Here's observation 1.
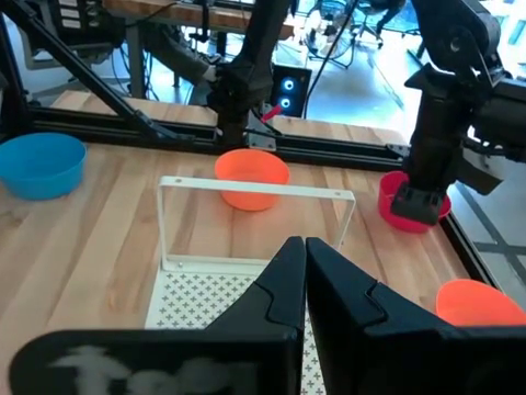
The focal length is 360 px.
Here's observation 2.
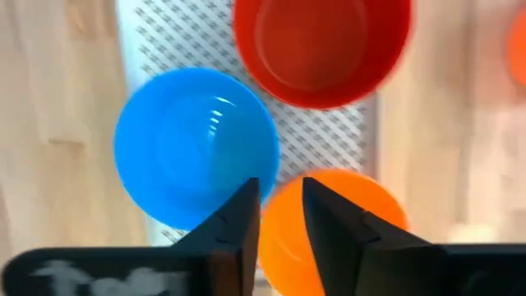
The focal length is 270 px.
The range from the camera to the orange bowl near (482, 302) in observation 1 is 43.3 centimetres.
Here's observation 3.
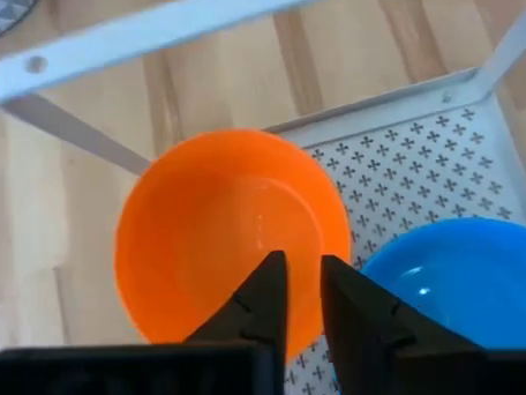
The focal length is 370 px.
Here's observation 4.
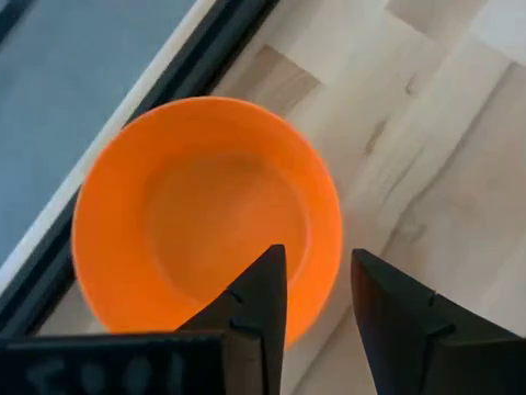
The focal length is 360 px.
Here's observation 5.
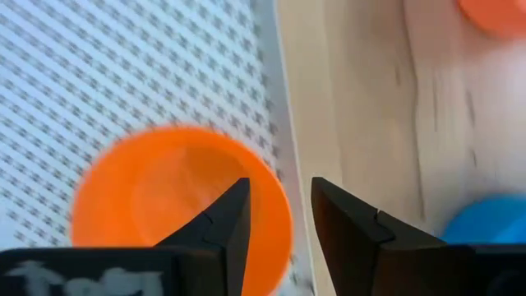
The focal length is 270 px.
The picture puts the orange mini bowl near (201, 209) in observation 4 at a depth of 20.1 centimetres.
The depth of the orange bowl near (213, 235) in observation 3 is 23.5 centimetres.
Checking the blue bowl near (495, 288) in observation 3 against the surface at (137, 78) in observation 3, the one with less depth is the blue bowl near (495, 288) in observation 3.
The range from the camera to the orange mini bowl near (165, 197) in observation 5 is 18.0 centimetres.
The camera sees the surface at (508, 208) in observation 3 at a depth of 21.2 centimetres.
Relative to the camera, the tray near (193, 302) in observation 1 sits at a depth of 41.9 centimetres.
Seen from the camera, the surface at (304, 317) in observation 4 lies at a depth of 14.7 centimetres.
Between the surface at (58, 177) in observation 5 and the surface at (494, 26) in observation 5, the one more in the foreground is the surface at (494, 26) in observation 5.
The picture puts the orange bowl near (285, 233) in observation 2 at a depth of 25.3 centimetres.
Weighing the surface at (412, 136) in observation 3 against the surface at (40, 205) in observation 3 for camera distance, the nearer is the surface at (412, 136) in observation 3.
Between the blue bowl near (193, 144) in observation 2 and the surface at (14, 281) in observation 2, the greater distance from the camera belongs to the blue bowl near (193, 144) in observation 2.
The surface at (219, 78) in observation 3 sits 26.6 centimetres from the camera.
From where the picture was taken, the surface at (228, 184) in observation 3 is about 23.8 centimetres away.
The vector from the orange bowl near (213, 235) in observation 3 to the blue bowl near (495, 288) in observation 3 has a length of 16.4 centimetres.
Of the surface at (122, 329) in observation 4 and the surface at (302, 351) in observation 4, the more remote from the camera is the surface at (302, 351) in observation 4.
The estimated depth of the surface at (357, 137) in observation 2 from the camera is 24.5 centimetres.
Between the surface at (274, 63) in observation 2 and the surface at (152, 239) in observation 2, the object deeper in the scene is the surface at (152, 239) in observation 2.
